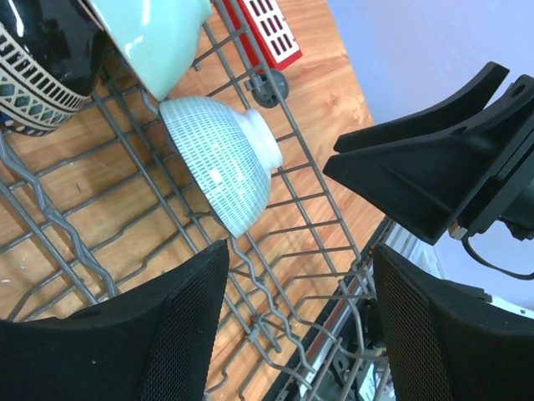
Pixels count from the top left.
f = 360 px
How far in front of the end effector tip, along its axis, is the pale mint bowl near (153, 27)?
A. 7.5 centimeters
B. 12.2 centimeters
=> B
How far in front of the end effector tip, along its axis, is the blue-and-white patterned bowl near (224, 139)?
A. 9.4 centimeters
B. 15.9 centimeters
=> A
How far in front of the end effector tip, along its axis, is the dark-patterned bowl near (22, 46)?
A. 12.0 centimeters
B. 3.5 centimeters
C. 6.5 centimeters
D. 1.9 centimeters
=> C
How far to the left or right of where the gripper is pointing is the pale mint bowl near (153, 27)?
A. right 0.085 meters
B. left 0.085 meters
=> B
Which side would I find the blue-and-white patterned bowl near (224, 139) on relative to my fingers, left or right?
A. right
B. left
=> B
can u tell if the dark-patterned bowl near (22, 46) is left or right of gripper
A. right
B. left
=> B
